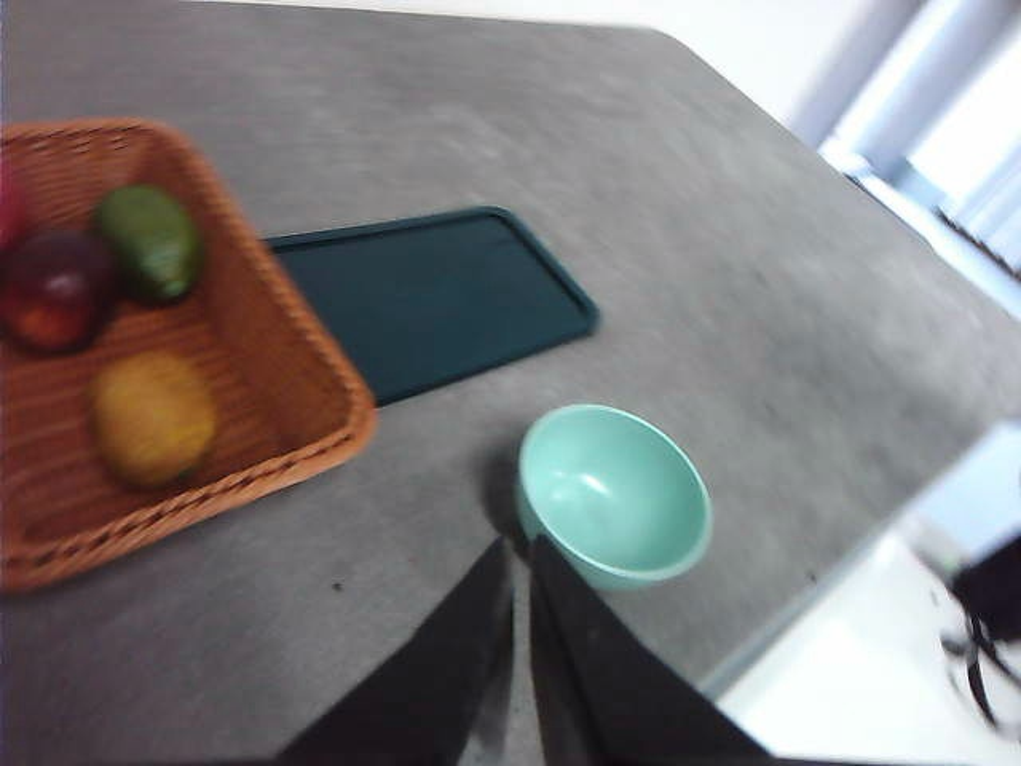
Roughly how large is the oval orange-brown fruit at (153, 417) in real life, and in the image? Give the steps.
Physical size ≈ 6.6 cm
Edges: (136, 355), (172, 481)
Size in pixels = √((172 − 136)² + (481 − 355)²) = 131 px
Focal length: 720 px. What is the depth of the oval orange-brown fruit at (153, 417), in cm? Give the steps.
Depth = focal length × physical size / size in pixels = 720 × 6.6 / 131 = 36.3 cm
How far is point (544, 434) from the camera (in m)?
0.447
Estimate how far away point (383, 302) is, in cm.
53.4
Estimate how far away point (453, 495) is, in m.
0.445
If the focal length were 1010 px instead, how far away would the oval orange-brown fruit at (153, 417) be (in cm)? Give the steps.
Depth = focal length × physical size / size in pixels = 1010 × 6.6 / 131 = 50.9 cm
